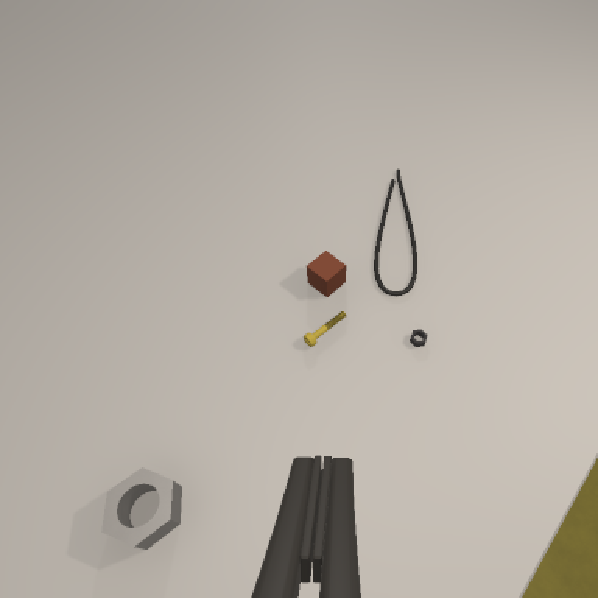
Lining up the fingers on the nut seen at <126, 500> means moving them 13.4 cm to the left and 10.9 cm down.
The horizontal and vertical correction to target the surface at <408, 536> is 4.3 cm to the right and 13.7 cm down.
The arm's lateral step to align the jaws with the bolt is 1.8 cm to the left.
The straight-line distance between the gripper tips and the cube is 23.5 cm.
